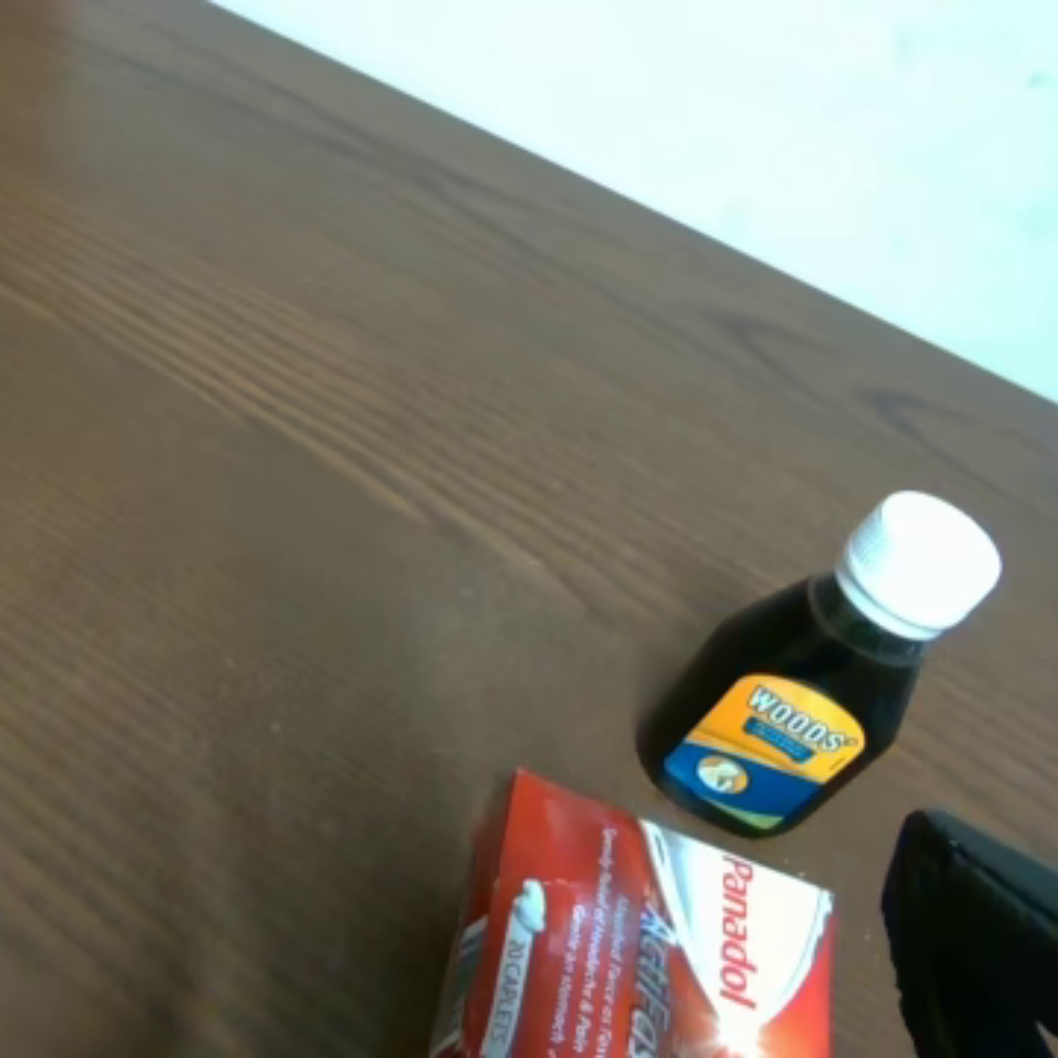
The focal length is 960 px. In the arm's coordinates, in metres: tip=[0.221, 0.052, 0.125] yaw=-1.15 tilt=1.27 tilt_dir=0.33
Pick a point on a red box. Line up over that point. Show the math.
Red box: pixel (645, 944)
Where the gripper would land: below the image
Offset right in the image ≈ 0.087 m
Offset up in the image ≈ 0.044 m
Image right, in the arm's axes = (cos(yaw), sin(yaw)) = (cos(-1.15), sin(-1.15)) = (0.408, -0.913)
Image up, in the arm's axes = (-sin(yaw), cos(yaw)) = (0.913, 0.408)
Move = offset right * image right + offset up * image up = 0.087 * (0.408, -0.913) + 0.044 * (0.913, 0.408) = (0.076, -0.061) m
Target = tip + move = (0.221, 0.052) + (0.076, -0.061) = (0.297, -0.009) m
Length of the move = sqrt(0.076^2 + (-0.061)^2) = 0.097 m
Already lined up (within 0.02 m)? 0.097 >= 0.02, so no
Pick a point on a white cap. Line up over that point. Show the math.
White cap: pixel (918, 571)
Where the gripper would land: below the image
Offset right in the image ≈ 0.127 m
Offset up in the image ≈ 0.103 m
Image right, in the arm's axes = (cos(yaw), sin(yaw)) = (cos(-1.15), sin(-1.15)) = (0.408, -0.913)
Image up, in the arm's axes = (-sin(yaw), cos(yaw)) = (0.913, 0.408)
Move = offset right * image right + offset up * image up = 0.127 * (0.408, -0.913) + 0.103 * (0.913, 0.408) = (0.146, -0.074) m
Target = tip + move = (0.221, 0.052) + (0.146, -0.074) = (0.367, -0.022) m
Length of the move = sqrt(0.146^2 + (-0.074)^2) = 0.164 m
Already lined up (within 0.02 m)? 0.164 >= 0.02, so no
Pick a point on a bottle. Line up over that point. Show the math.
Bottle: pixel (774, 721)
Where the gripper would land: below the image
Offset right in the image ≈ 0.125 m
Offset up in the image ≈ 0.100 m
Image right, in the arm's axes = (cos(yaw), sin(yaw)) = (cos(-1.15), sin(-1.15)) = (0.408, -0.913)
Image up, in the arm's axes = (-sin(yaw), cos(yaw)) = (0.913, 0.408)
Move = offset right * image right + offset up * image up = 0.125 * (0.408, -0.913) + 0.100 * (0.913, 0.408) = (0.142, -0.073) m
Target = tip + move = (0.221, 0.052) + (0.142, -0.073) = (0.363, -0.021) m
Length of the move = sqrt(0.142^2 + (-0.073)^2) = 0.160 m
Already lined up (within 0.02 m)? 0.160 >= 0.02, so no
